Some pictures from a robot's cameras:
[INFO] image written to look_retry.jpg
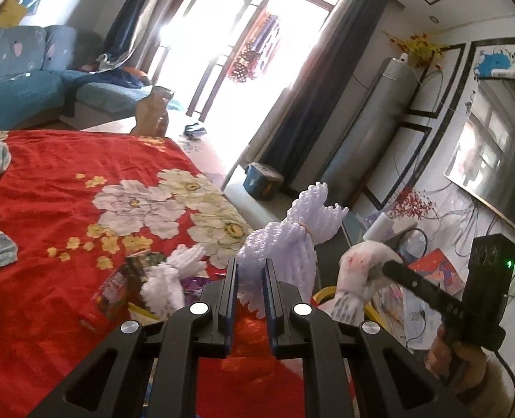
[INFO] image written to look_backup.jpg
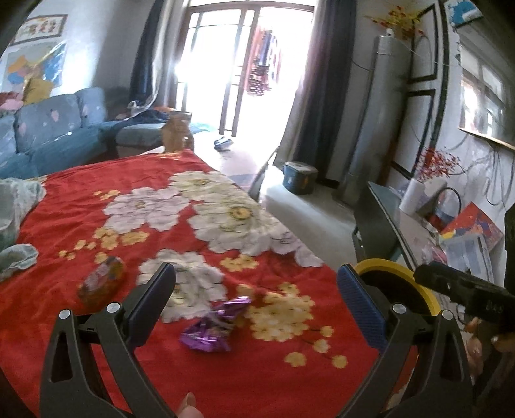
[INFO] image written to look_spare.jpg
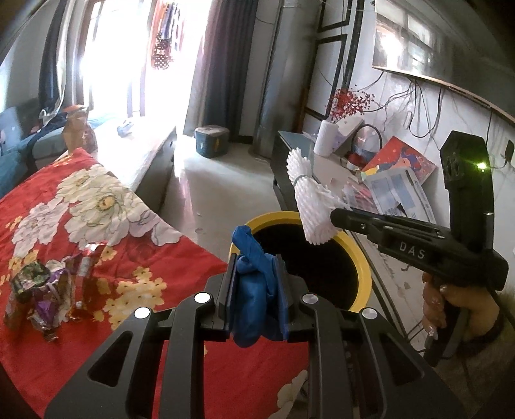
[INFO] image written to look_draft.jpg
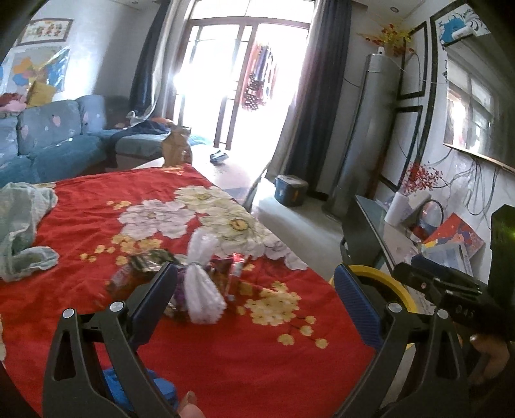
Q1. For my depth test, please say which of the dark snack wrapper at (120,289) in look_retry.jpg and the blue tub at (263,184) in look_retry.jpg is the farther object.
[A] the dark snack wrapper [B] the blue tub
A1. [B]

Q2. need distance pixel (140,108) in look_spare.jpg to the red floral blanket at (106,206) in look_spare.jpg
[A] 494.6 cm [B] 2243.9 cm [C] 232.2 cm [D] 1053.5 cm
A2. [C]

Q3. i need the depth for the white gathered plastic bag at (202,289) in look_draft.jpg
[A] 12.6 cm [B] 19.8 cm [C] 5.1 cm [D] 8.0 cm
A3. [B]

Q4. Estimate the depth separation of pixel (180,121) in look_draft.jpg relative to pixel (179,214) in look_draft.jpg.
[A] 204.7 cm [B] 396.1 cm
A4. [A]

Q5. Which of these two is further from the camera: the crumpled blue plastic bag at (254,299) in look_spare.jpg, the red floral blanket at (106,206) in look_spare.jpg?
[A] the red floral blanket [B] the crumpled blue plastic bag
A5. [A]

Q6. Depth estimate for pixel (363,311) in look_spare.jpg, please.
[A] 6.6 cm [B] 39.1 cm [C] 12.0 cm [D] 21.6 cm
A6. [A]

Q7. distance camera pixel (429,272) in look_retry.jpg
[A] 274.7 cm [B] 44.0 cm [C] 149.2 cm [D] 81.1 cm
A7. [D]

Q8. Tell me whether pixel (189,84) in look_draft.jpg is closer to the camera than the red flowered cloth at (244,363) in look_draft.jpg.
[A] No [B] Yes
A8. [A]

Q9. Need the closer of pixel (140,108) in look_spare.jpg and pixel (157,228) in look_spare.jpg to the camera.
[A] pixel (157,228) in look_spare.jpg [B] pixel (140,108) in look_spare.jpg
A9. [A]

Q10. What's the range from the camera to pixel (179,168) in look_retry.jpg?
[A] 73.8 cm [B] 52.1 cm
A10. [B]

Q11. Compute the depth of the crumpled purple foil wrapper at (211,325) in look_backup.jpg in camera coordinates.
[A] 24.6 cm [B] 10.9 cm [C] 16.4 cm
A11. [C]

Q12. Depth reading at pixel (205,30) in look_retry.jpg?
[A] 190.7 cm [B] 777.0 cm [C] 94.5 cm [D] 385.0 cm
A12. [A]

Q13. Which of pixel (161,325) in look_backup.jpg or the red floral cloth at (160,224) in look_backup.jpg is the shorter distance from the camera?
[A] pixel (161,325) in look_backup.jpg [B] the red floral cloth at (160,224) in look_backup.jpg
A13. [A]

